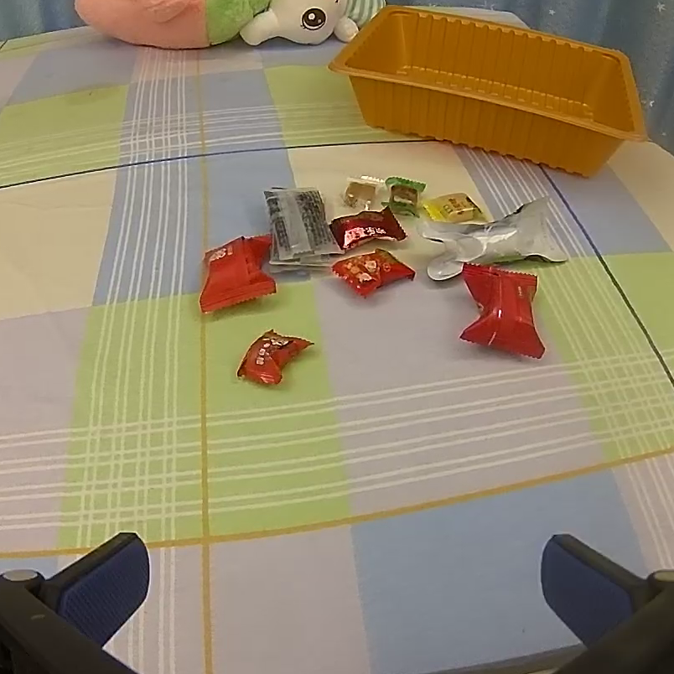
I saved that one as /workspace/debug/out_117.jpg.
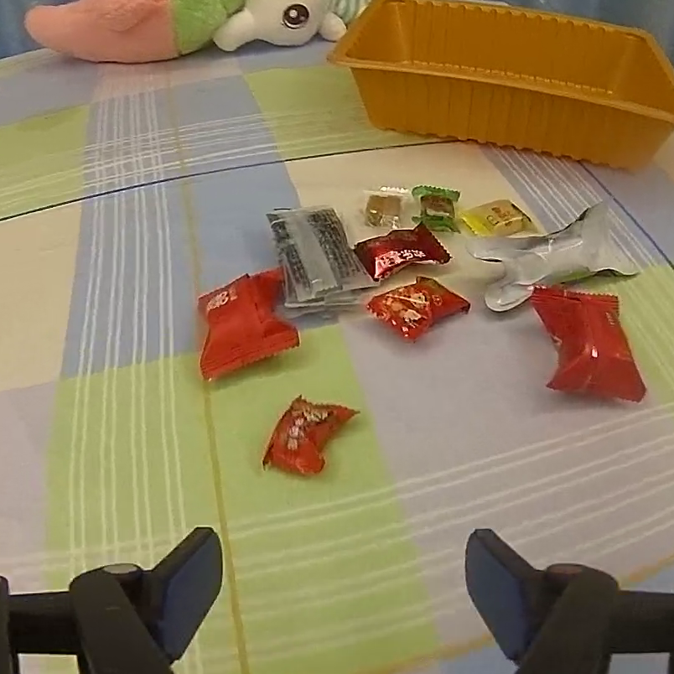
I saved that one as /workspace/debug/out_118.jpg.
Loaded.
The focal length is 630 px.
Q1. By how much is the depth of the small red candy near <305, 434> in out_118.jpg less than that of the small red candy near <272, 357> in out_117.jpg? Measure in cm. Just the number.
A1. 8.9

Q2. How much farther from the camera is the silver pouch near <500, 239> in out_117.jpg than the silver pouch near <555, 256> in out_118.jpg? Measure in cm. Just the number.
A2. 8.7

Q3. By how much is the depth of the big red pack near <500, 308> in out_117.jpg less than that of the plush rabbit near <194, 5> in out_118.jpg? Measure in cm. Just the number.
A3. 15.1

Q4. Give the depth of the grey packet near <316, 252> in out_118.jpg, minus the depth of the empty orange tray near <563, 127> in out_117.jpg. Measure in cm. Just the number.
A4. -13.5

